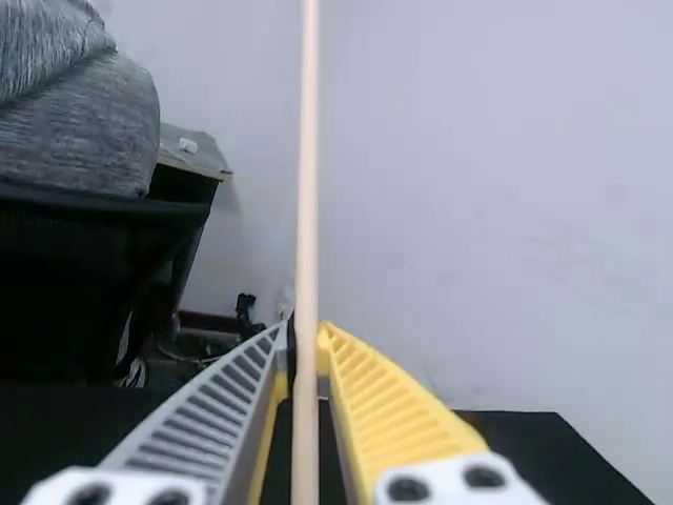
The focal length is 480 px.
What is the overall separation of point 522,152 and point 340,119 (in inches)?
28.74

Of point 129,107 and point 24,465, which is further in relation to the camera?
point 129,107

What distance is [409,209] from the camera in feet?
3.779

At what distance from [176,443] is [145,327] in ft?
3.701

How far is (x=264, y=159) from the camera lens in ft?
5.672

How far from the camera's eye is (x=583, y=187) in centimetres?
77.7

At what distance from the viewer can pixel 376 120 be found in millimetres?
1328

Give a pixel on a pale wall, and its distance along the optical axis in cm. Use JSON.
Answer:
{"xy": [505, 159], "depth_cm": 91.9}

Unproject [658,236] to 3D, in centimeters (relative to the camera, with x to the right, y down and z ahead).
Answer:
(46.7, -1.5, 66.9)

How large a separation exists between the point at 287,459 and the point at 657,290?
55.8cm

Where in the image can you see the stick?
(308, 159)

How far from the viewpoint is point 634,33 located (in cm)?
74.2

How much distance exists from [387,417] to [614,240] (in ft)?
2.480

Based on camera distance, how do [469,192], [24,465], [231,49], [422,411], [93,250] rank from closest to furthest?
[422,411], [24,465], [93,250], [469,192], [231,49]

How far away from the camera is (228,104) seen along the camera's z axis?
166.4 centimetres

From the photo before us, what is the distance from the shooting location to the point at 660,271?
660 millimetres

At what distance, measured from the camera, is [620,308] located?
69.8 cm

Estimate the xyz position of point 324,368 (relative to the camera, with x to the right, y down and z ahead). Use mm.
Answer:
(0, 32, 127)

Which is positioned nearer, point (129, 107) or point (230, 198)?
point (129, 107)
